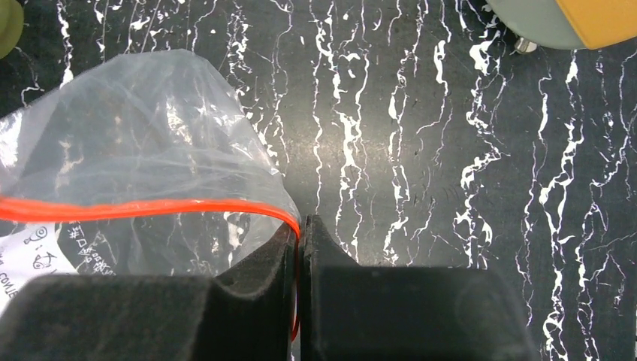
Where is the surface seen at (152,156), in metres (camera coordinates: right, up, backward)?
(-0.204, 0.034, -0.399)

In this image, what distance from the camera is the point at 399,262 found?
0.396 m

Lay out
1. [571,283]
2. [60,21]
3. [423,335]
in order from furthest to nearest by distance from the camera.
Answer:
[571,283] > [60,21] > [423,335]

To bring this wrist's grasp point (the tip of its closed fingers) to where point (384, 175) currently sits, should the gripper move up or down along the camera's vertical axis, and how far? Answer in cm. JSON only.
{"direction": "up", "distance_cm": 2.7}

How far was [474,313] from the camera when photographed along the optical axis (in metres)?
0.031

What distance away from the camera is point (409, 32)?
0.392m

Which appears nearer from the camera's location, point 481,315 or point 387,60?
point 481,315

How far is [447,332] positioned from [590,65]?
53.9 cm

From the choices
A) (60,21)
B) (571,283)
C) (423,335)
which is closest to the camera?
(423,335)

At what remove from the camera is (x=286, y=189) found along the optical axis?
381mm

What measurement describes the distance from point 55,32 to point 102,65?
0.061 m

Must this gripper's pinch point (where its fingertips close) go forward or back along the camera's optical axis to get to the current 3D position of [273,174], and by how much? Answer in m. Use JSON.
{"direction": "forward", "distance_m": 0.229}

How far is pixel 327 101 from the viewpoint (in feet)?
1.260

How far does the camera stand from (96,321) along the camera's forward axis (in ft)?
0.100

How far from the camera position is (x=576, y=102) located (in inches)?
16.30

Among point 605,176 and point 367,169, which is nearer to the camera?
point 367,169

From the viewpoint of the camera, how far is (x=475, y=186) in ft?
1.324

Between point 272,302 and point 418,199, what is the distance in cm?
35.2

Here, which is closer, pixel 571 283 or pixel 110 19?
pixel 110 19

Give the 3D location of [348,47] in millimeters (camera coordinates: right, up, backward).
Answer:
(35, 162, -385)

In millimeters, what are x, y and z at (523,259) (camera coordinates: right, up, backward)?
(260, -97, -411)

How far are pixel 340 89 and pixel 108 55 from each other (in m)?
0.264

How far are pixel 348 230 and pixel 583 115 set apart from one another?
1.113ft

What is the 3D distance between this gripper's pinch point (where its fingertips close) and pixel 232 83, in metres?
0.275

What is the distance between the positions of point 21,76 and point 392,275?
0.476 meters

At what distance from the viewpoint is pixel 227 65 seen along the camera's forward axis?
1.222 ft

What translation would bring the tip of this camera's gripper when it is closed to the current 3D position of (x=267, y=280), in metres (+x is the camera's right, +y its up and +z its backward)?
(-0.004, -0.005, 0.074)
